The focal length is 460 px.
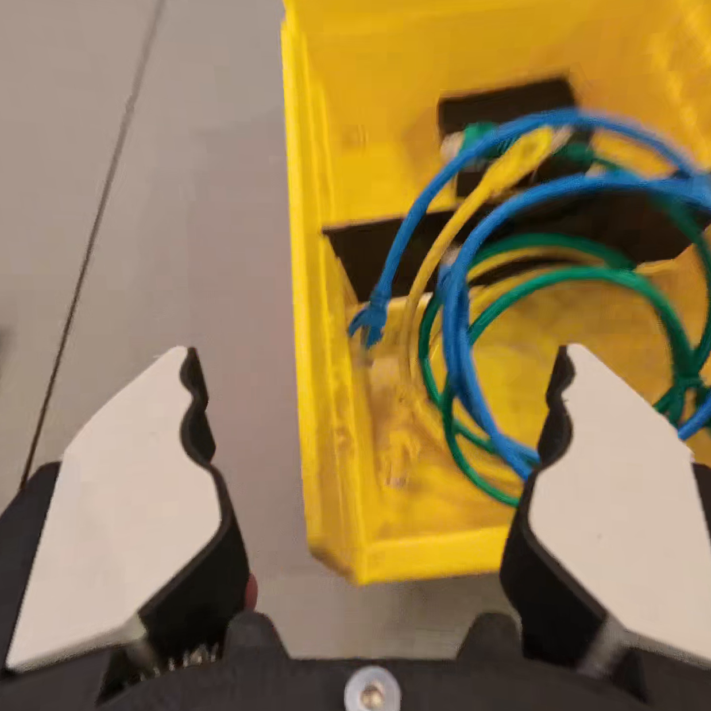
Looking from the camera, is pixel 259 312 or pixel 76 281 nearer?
pixel 259 312

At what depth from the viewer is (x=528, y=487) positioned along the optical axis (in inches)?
3.00

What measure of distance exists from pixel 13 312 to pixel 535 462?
353 millimetres

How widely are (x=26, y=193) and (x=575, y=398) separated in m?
0.43

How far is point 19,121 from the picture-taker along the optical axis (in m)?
0.41

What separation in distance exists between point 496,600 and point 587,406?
6.35 inches

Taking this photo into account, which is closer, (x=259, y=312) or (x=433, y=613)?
(x=433, y=613)

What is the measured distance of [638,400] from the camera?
3.77 inches

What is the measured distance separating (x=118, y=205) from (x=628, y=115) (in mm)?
349

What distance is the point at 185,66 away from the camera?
402mm

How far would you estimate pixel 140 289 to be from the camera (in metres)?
0.32

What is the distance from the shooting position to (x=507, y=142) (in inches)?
7.96

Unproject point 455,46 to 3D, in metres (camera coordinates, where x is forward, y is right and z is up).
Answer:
(0.280, 0.060, 0.181)

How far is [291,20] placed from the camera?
0.25 metres

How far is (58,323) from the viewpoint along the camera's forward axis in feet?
1.07

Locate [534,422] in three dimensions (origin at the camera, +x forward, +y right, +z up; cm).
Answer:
(24.0, 9.6, -3.7)

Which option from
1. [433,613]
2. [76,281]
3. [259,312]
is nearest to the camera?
[433,613]

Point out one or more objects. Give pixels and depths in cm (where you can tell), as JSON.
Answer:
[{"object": "black divider", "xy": [374, 243], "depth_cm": 22.2}, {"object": "yellow cord", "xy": [447, 228]}, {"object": "black switch", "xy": [505, 105], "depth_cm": 29.7}, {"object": "yellow bin", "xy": [481, 22], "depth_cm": 27.0}]
